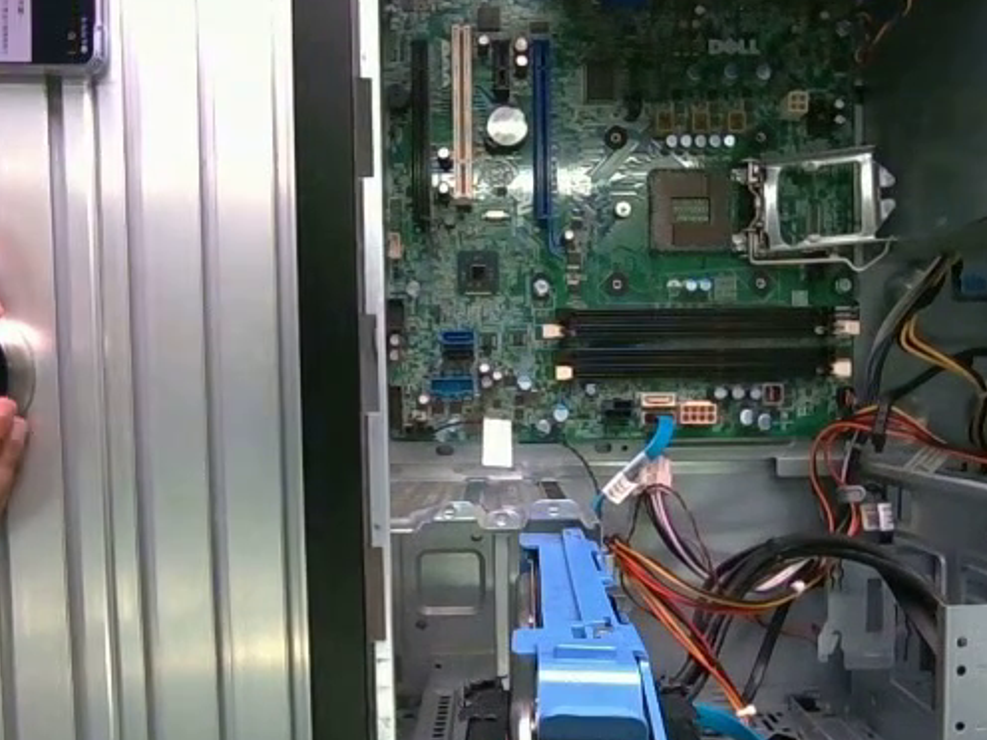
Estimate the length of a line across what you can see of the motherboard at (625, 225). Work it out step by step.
True size ~ 22.1 cm
Edge pixels: (625, 4), (625, 436)
Size in pixels = 436 - 4 = 432 px
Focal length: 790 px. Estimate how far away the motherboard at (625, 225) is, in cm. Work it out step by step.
Distance from the camera = focal length * true size / size in pixels = 790 * 22.1 / 432 = 40.4 cm
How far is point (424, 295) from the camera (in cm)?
40.7
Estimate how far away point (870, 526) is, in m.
0.385
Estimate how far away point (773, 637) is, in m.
0.425
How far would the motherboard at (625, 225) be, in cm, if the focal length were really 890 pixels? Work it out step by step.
Distance from the camera = focal length * true size / size in pixels = 890 * 22.1 / 432 = 45.5 cm
